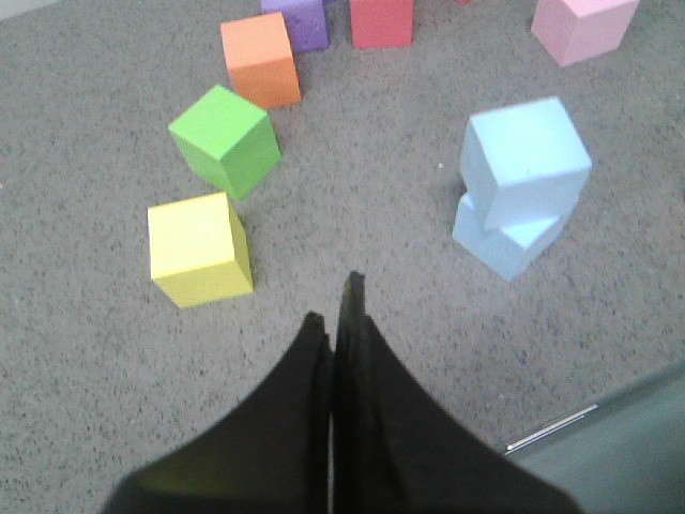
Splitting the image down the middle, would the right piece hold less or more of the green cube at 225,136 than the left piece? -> Less.
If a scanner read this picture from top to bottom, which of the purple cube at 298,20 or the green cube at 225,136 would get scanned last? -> The green cube.
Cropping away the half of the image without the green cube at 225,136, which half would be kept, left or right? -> Left.
